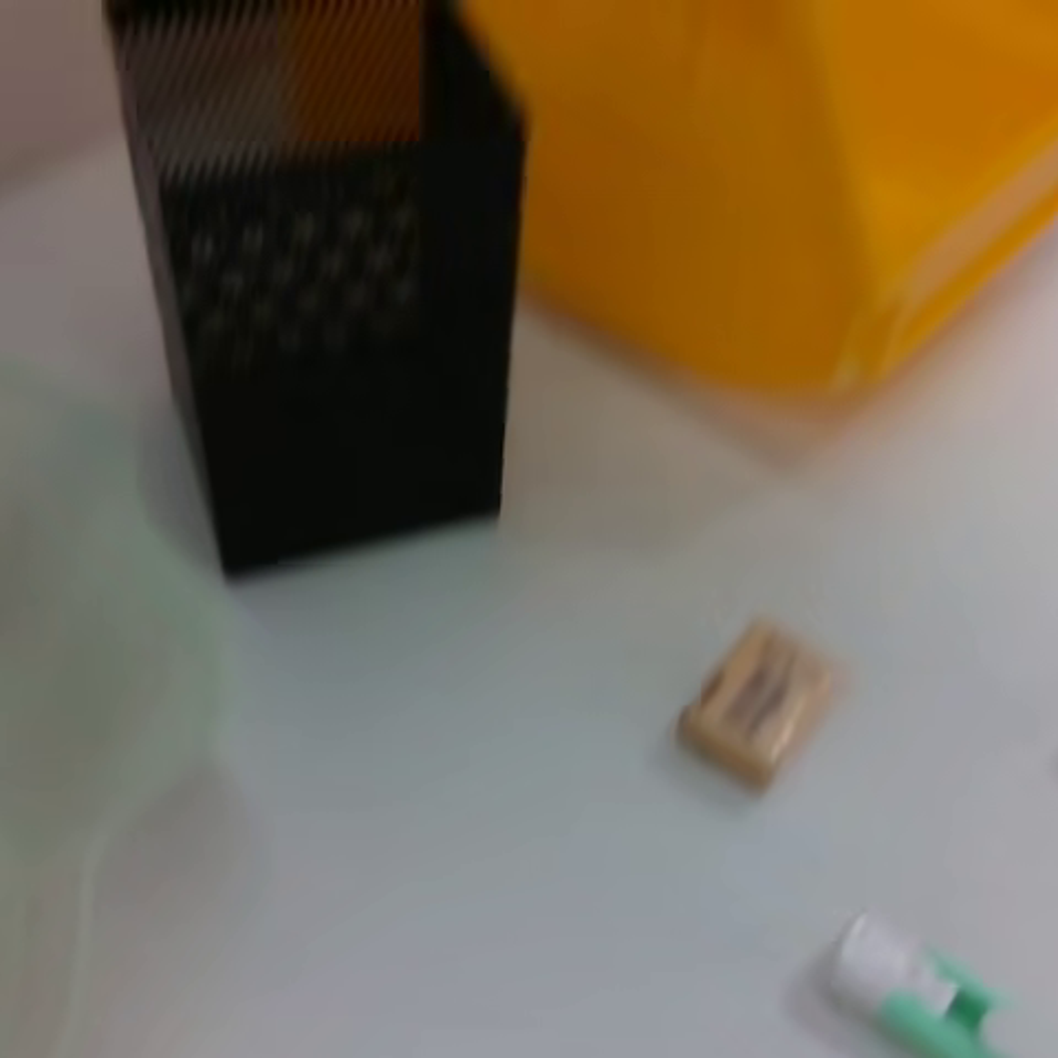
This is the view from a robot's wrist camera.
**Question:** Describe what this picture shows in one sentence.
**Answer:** A blurry close view of a pale surface holding a black mesh container, a large yellow-orange object, a small tan block and a white and green item, with something pale and translucent at the left edge.

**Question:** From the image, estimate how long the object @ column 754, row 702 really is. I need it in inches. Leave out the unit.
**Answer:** 1.4

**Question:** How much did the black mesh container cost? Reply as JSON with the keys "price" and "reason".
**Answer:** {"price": null, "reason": "The photo can't show what the container cost."}

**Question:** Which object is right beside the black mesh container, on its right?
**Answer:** A large yellow-orange object is right beside the black mesh container.

